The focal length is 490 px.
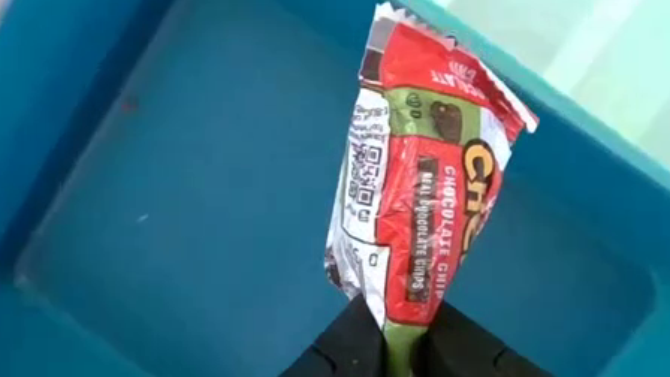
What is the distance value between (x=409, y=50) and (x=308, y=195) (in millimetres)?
125

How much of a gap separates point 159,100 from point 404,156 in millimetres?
155

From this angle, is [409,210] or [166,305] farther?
[166,305]

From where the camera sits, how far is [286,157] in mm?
202

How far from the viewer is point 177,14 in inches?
7.96

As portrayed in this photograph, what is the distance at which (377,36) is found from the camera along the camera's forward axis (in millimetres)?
81

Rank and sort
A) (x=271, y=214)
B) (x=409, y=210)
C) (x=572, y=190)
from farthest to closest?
(x=271, y=214) → (x=572, y=190) → (x=409, y=210)

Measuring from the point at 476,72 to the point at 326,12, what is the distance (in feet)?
0.365

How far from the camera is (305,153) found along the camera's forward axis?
20.1 centimetres

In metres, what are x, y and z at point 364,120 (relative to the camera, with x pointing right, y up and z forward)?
(0.005, 0.011, 0.081)

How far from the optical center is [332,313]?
20.1 cm

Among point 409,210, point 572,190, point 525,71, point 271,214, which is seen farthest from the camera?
point 271,214

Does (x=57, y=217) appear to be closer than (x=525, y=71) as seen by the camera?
No

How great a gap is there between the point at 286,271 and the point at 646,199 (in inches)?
5.16

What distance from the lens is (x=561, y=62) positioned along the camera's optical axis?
19.4 centimetres

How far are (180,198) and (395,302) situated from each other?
0.487 ft

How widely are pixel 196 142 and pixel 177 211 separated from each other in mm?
30

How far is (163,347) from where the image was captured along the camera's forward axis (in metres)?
0.205

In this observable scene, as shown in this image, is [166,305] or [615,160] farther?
[166,305]

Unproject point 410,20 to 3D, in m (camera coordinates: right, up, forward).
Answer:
(0.012, 0.028, 0.082)

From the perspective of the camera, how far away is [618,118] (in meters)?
0.193

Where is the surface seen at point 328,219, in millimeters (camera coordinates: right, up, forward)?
(-3, -13, 201)

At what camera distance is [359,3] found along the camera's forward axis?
0.504 feet
